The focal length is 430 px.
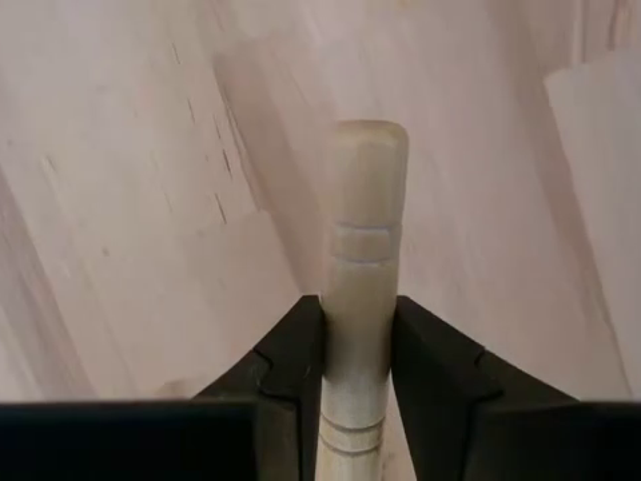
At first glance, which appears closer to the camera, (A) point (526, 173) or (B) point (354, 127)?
(B) point (354, 127)

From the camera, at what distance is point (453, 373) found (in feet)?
0.217

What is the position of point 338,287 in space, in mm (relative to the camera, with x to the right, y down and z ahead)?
(4, 10, 92)

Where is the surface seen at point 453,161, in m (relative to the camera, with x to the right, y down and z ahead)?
(0.061, -0.037, 0.201)

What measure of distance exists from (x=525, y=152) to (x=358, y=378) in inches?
6.04

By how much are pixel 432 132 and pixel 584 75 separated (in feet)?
0.242

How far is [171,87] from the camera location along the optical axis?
0.645 ft

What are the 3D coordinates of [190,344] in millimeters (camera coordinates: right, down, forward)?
(-64, 51, 210)

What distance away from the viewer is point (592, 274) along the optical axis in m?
0.207

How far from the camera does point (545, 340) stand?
0.690 feet

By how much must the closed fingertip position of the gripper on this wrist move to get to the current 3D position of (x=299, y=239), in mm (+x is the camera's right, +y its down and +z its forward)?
(-19, -20, 95)

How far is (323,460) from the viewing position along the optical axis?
10.4 centimetres

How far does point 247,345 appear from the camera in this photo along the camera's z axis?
0.210 meters

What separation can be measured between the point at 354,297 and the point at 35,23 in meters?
0.202

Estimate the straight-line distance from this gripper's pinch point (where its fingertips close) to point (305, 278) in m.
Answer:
0.098

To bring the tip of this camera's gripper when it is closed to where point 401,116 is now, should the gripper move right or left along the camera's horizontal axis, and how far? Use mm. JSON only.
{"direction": "right", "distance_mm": 28}

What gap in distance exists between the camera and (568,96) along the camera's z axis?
7.78 inches

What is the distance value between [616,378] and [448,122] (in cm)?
15.2

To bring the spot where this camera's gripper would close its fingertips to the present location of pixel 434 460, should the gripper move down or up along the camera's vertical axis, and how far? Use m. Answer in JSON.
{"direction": "down", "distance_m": 0.017}

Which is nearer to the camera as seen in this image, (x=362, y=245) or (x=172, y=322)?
(x=362, y=245)

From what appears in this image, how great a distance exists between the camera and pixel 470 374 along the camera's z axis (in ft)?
0.215

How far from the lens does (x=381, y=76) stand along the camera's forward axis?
0.196m

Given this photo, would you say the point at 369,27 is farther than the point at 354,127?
Yes

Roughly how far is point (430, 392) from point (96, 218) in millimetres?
184

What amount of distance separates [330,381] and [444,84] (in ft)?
0.501
